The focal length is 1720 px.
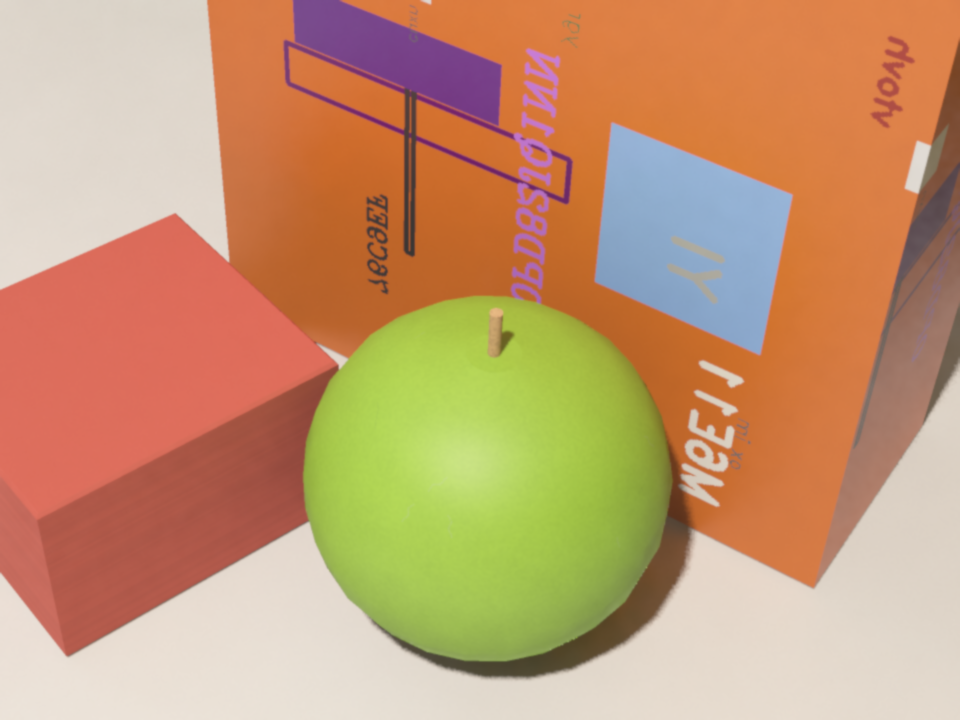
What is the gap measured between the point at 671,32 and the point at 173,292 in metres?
0.125

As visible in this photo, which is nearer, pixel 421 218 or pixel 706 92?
pixel 706 92

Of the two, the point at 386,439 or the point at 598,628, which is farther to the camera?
the point at 598,628

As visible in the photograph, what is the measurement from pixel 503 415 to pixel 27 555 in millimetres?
101

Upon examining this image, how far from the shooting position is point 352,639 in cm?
35.6

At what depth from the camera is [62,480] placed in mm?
327

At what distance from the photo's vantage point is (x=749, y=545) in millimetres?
373

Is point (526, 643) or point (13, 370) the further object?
point (13, 370)

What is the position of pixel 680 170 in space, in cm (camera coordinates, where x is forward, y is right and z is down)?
(32.3, 3.8, -3.6)

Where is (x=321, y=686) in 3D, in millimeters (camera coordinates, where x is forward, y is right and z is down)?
(347, -32, 66)

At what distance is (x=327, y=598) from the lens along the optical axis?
1.193ft

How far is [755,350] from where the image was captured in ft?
1.111

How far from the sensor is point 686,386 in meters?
0.356

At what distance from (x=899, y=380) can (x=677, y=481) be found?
0.053 metres

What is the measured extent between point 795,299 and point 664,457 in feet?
0.129

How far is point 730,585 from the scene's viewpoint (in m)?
0.370

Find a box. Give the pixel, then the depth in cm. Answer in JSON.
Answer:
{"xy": [145, 427], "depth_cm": 33.8}

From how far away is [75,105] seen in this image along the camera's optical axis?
1.607ft
